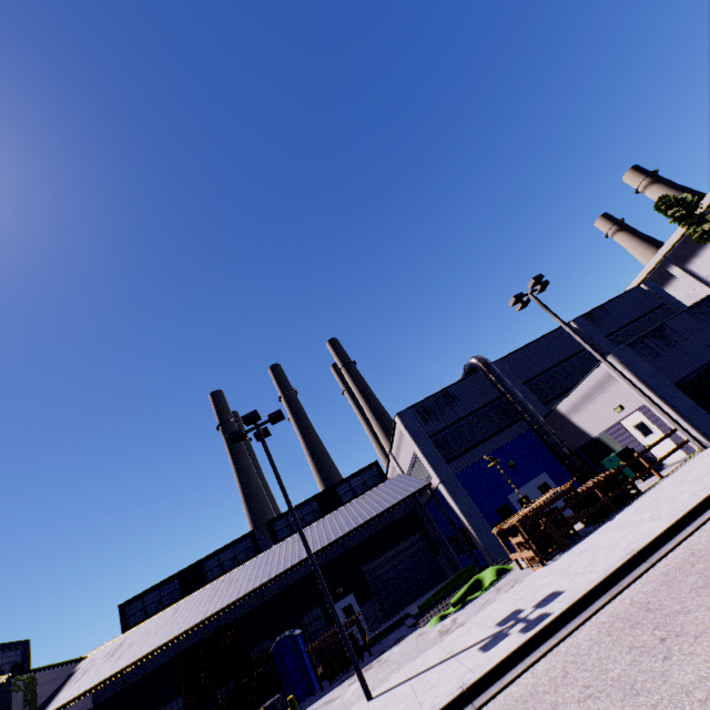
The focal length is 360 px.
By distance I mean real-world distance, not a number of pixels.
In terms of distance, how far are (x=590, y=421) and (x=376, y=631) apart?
1742cm

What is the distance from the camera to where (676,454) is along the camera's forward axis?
52.6 ft

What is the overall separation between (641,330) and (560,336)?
642cm

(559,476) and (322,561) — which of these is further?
(322,561)

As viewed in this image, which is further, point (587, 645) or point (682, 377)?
point (682, 377)

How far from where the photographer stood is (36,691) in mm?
18875

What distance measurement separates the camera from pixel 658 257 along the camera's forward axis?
45.0 m

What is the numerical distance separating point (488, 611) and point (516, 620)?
2869 millimetres

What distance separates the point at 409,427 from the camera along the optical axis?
23.2 m

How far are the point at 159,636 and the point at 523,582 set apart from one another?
20.2 m

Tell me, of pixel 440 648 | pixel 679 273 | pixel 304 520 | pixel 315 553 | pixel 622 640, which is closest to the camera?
pixel 622 640

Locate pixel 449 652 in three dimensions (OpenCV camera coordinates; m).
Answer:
(2.67, 8.38, 9.98)

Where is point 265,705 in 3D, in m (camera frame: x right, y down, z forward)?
(-3.42, 13.39, 13.58)

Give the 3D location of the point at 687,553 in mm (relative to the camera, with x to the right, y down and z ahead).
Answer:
(7009, 4177, 7488)

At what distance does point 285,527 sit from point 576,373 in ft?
84.6

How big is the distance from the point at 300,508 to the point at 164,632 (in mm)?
12432

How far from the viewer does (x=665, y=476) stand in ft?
46.1

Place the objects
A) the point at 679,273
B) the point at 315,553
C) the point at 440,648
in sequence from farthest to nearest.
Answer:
1. the point at 679,273
2. the point at 315,553
3. the point at 440,648

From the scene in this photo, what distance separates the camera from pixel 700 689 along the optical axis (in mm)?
4082

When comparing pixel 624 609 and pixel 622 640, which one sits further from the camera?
pixel 624 609

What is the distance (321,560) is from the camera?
84.4 feet

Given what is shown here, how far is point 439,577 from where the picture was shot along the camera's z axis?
25.2m

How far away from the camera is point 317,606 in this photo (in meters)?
24.4
